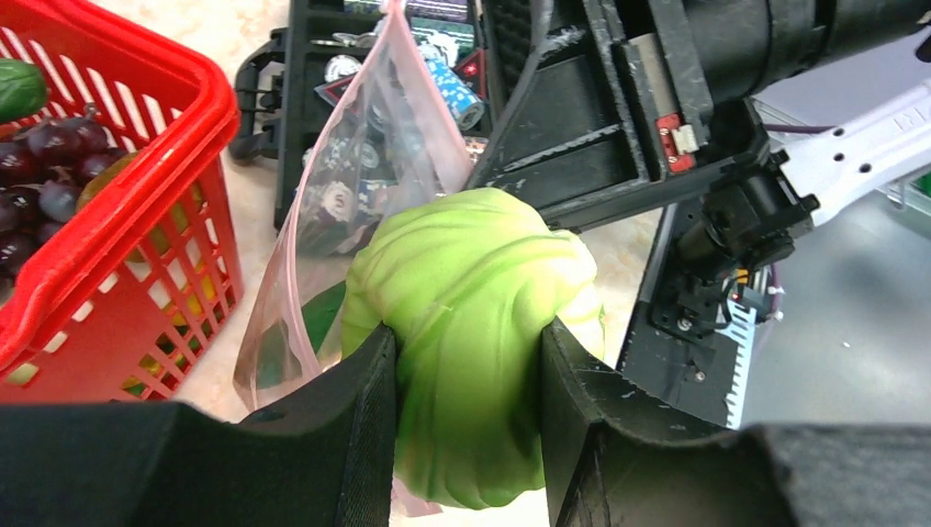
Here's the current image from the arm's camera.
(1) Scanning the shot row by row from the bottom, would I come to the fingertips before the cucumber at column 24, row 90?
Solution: Yes.
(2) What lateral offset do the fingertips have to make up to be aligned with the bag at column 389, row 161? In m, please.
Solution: 0.036 m to the left.
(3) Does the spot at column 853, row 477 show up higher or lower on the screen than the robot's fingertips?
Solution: Lower.
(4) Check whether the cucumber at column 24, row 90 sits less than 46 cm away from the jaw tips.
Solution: Yes.
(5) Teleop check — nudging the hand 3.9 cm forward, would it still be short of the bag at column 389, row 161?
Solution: Yes.
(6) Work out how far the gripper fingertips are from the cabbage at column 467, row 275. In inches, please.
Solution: 1.1 in.
